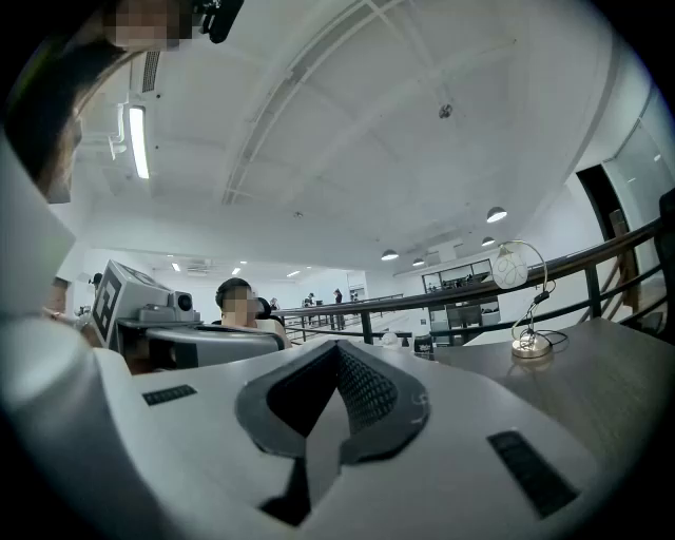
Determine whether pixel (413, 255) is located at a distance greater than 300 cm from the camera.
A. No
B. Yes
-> B
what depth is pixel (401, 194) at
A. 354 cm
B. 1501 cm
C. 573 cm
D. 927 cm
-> A
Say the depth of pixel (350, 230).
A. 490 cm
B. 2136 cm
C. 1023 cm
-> A
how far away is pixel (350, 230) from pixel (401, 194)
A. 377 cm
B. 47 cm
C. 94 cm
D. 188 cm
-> D
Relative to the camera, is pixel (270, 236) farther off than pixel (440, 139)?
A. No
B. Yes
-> B
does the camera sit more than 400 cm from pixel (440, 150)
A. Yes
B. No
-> B
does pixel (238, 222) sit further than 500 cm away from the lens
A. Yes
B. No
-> B
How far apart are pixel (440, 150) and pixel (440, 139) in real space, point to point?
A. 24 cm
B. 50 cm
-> A
